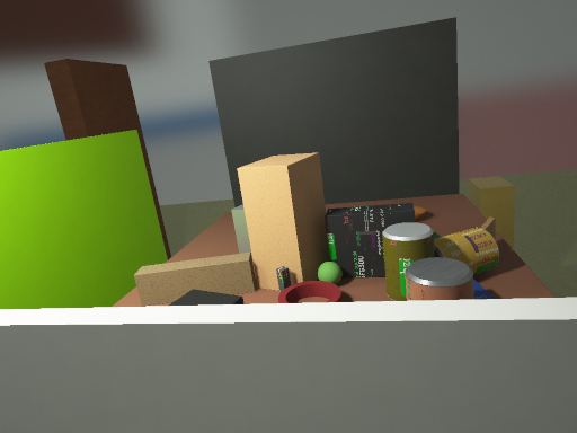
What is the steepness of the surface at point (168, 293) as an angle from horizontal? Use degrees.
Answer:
90
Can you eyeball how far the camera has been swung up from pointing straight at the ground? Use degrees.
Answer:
74
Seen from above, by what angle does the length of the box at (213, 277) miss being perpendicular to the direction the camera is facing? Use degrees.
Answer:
0
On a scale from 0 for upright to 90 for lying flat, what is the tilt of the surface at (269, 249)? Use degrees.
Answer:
0
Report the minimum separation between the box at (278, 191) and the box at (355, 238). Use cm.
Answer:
0.9
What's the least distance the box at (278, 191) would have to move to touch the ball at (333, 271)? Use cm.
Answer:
0.9
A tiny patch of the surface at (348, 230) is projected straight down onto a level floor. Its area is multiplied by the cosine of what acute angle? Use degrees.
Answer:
90
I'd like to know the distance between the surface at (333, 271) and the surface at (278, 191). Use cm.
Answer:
16.6
